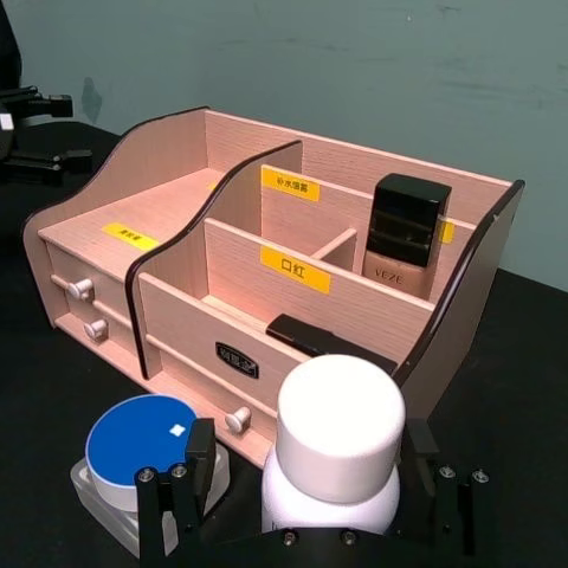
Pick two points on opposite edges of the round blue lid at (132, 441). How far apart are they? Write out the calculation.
Physical size ≈ 5.2 cm
Edge pixels: (88, 462), (193, 413)
Size in the image = √((193 − 88)² + (462 − 413)²) = 116 px
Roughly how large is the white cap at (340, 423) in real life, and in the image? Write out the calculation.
Physical size ≈ 4.0 cm
Edge pixels: (336, 502), (344, 355)
Size in the image = √((344 − 336)² + (502 − 355)²) = 147 px
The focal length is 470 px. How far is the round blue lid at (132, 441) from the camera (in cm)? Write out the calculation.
Depth = focal length × physical size ÷ size in the image = 470 × 5.2 ÷ 116 = 21.1 cm
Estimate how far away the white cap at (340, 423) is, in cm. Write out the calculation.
Depth = focal length × physical size ÷ size in the image = 470 × 4.0 ÷ 147 = 12.8 cm
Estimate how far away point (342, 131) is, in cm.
53.1
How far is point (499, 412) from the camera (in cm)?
31.3
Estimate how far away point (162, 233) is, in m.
0.332
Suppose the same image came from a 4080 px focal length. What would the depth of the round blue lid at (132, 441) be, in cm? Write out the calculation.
Depth = focal length × physical size ÷ size in the image = 4080 × 5.2 ÷ 116 = 182.9 cm
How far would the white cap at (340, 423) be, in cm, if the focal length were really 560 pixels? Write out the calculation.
Depth = focal length × physical size ÷ size in the image = 560 × 4.0 ÷ 147 = 15.2 cm
